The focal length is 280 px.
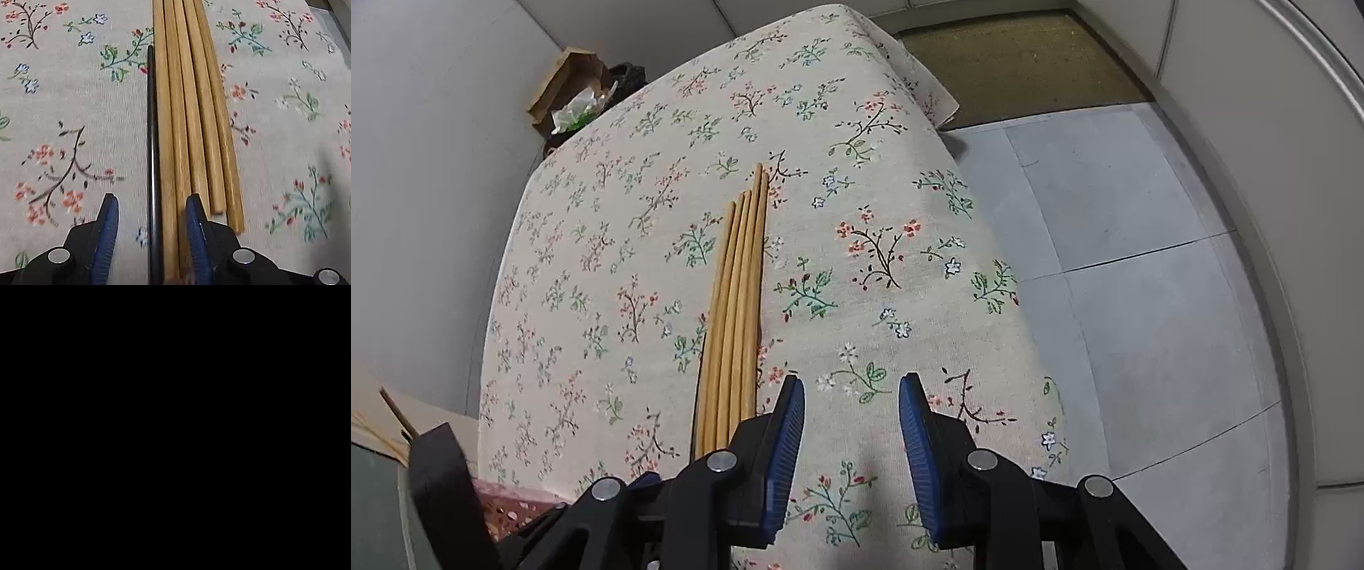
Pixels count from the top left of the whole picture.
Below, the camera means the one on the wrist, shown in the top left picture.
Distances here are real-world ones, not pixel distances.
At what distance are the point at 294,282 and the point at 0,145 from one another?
0.148 meters

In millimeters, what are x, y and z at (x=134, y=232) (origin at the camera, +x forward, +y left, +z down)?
(134, 19, 44)

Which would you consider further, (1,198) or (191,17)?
(191,17)

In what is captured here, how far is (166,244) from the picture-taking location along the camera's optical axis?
13.2 centimetres

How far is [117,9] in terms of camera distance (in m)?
0.178

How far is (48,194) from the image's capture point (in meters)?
0.131

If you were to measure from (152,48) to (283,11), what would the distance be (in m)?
0.129

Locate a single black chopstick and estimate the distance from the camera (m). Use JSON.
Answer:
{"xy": [154, 200], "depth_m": 0.141}

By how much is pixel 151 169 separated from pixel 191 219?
0.152 ft

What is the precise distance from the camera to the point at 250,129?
168 mm

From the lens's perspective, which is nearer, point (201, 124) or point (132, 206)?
point (132, 206)

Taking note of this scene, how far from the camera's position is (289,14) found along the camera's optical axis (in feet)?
0.707

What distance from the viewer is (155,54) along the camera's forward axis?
0.170 meters

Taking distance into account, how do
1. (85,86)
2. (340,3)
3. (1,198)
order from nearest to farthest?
(1,198) → (85,86) → (340,3)

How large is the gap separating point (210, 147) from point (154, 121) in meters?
0.034

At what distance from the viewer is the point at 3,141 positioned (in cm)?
13.3

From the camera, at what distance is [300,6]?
223 millimetres

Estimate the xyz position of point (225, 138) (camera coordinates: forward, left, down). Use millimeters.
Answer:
(156, -28, -2)
